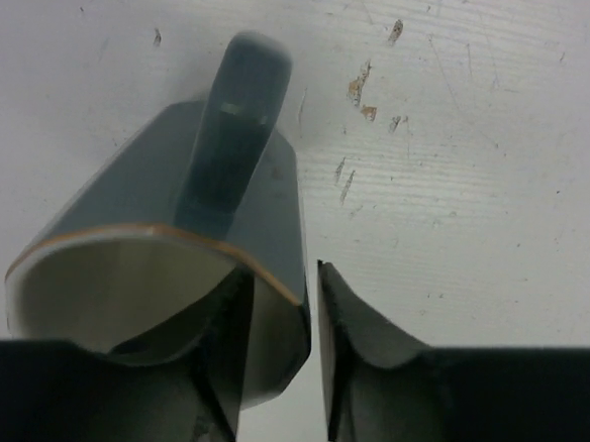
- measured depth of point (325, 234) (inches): 8.9
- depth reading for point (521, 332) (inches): 10.4
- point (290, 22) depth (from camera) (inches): 6.8
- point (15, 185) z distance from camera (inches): 8.4
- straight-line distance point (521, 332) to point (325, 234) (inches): 6.2
